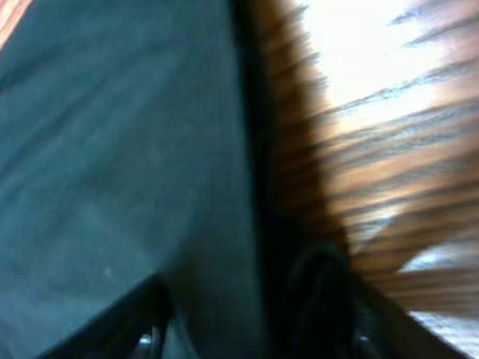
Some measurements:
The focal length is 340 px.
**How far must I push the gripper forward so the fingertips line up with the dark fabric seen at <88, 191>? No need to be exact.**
3 centimeters

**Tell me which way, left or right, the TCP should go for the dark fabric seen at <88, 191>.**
Left

